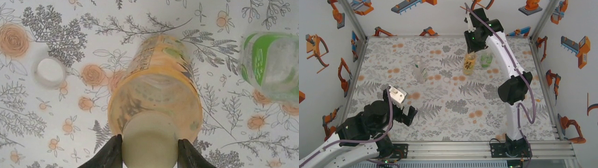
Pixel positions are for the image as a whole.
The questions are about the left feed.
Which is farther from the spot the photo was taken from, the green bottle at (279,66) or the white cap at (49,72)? The white cap is further away.
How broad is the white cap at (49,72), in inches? About 1.5 inches, judging by the image.
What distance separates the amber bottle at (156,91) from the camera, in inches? The amber bottle at (156,91) sits about 6.6 inches away.
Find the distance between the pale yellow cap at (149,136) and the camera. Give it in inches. 5.4 inches from the camera.
